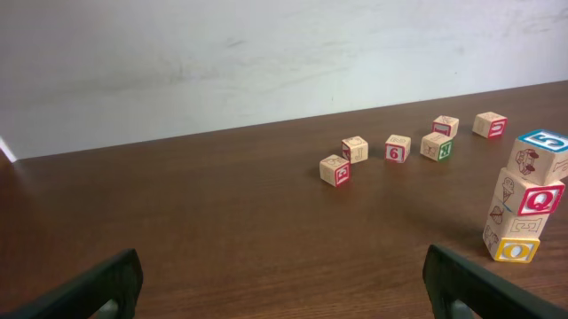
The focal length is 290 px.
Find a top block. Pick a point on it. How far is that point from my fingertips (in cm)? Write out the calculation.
Where the fingertips would meet: at (281, 262), depth ≈ 9.5 cm
Top block: at (540, 155), depth ≈ 21.8 cm
Ahead = object depth - fingertip depth = 21.8 - 9.5 = 12.3 cm
Right of the fingertips ≈ 19.7 cm
Down from the fingertips ≈ -3.7 cm
Straight-line distance = √(ahead² + right² + down²) = √(12.3² + 19.7² + (-3.7)²) = 23.5 cm
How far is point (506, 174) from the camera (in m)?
0.246
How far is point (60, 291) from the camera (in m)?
0.065
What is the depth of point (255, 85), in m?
0.589
